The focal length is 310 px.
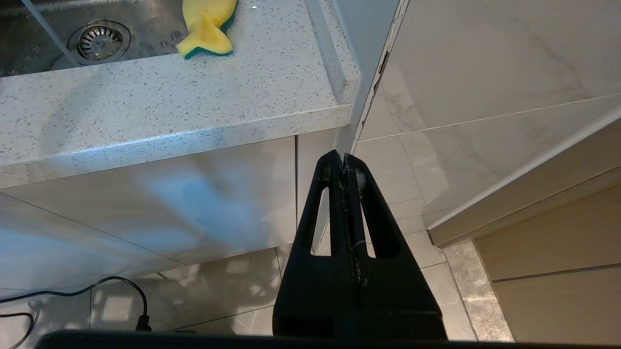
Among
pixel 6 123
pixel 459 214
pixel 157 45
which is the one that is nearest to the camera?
pixel 6 123

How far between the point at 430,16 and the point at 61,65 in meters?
0.679

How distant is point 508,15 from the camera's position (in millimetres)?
215

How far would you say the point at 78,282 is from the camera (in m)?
0.862

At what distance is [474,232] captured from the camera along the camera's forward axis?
0.835m

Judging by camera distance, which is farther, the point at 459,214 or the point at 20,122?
the point at 459,214

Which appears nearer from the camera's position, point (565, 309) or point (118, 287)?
point (565, 309)

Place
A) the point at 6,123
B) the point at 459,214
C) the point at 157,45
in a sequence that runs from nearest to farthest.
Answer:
the point at 6,123, the point at 157,45, the point at 459,214

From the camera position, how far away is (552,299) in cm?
77.1

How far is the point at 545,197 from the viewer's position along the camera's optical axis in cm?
57.9

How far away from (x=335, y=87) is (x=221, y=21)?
142 mm

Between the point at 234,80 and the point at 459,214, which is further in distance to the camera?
the point at 459,214

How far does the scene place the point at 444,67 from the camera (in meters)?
0.250

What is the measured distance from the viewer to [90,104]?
0.963ft

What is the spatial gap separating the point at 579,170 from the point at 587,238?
0.228m

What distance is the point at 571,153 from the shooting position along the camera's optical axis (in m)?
0.491

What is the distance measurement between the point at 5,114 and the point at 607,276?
98.0 centimetres

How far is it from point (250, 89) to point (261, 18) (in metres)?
0.096

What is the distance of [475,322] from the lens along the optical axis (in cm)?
93.5

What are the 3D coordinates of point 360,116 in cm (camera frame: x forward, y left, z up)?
(28.9, -4.4, 5.6)

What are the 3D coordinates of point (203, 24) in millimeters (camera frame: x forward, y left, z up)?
(310, 109, 152)

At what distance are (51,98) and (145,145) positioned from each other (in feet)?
0.352

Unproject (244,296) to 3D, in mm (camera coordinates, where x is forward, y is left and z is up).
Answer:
(946, 205, -364)
